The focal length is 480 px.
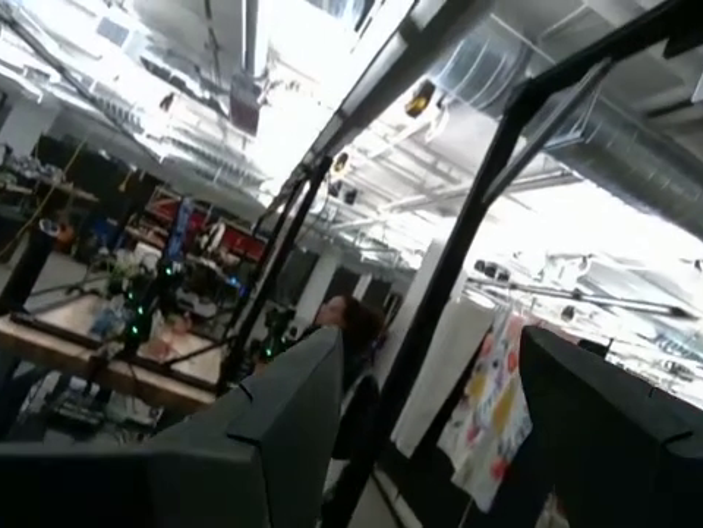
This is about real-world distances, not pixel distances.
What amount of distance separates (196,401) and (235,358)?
282 mm

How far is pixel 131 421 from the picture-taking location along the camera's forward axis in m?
2.734

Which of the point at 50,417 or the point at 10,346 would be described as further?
the point at 50,417

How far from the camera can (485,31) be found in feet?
7.681

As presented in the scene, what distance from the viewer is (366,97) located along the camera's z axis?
7.981 ft

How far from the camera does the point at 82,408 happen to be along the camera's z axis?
2.651 metres

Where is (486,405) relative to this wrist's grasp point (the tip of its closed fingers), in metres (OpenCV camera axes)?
(0.939, 0.978, 3.159)

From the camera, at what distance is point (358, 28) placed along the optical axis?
2582 mm

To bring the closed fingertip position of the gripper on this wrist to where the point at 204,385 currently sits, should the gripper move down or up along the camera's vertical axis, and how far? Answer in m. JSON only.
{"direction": "down", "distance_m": 0.456}

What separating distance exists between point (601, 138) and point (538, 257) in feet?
7.772

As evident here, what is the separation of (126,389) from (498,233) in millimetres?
4050

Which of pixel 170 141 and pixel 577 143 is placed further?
pixel 170 141

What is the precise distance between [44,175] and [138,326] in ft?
14.426

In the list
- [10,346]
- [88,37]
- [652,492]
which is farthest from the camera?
[88,37]

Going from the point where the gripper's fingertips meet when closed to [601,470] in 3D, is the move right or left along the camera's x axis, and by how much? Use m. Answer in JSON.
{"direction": "right", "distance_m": 0.018}

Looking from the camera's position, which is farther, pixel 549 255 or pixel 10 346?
pixel 549 255

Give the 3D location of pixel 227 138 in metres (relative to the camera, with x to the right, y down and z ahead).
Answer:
(-1.389, -1.421, 5.531)

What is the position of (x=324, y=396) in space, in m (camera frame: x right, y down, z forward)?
(-0.005, 0.023, 0.084)

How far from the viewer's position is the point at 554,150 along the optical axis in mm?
2748

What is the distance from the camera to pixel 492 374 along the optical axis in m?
3.416

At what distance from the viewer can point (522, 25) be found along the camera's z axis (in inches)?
91.87

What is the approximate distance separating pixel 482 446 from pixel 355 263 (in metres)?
3.543

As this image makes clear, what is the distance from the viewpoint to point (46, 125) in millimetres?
5343

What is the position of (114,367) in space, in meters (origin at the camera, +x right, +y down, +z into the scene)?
(-0.822, 0.362, 1.727)

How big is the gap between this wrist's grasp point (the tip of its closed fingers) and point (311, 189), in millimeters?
1856

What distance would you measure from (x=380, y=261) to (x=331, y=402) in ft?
19.942

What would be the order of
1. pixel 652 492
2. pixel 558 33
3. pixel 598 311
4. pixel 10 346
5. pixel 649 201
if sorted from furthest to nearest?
pixel 598 311
pixel 649 201
pixel 558 33
pixel 10 346
pixel 652 492
